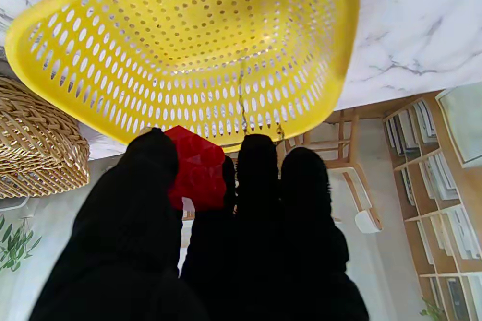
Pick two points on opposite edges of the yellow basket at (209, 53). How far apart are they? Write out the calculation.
Physical size ≈ 16.5 cm
Edges: (10, 63), (348, 63)
Apparent size = 348 − 10 = 338 px
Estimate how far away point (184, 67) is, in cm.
22.7
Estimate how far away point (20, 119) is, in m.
0.228
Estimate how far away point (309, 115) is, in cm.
18.9
